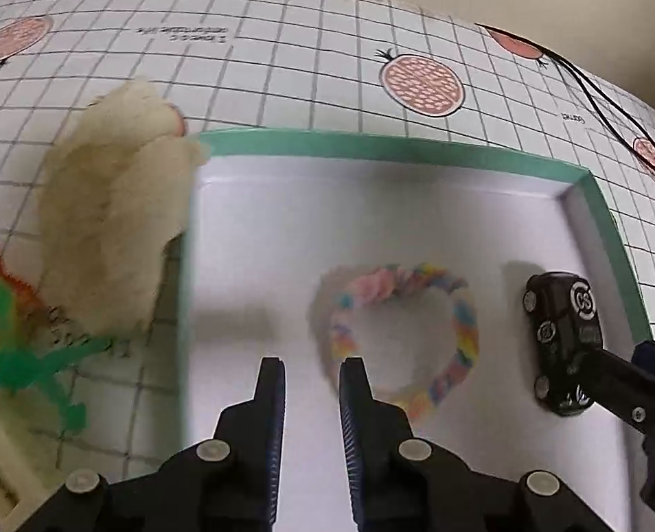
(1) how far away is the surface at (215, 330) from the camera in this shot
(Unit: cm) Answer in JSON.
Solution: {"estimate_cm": 16.5}
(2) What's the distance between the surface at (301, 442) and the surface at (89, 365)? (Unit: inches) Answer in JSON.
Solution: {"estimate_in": 3.6}
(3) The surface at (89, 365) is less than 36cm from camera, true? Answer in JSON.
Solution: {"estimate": true}
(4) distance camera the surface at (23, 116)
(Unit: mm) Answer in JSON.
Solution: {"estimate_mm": 194}
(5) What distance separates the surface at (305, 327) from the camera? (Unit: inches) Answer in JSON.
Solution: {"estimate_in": 6.8}
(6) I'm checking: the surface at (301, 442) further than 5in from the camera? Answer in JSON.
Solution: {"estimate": true}
